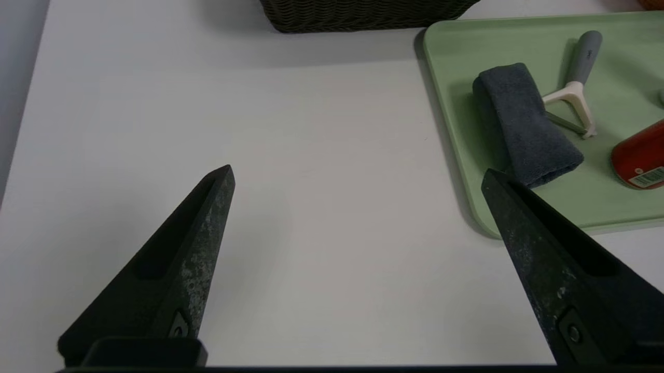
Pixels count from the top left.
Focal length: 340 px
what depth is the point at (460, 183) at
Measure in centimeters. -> 33.3 cm.
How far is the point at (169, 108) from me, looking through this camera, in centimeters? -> 34.5 cm.
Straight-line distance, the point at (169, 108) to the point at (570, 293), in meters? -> 0.365 m.
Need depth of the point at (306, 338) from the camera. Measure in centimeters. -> 27.1 cm.
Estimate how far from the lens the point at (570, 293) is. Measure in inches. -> 3.1 in.
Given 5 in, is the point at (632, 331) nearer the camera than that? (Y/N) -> Y.
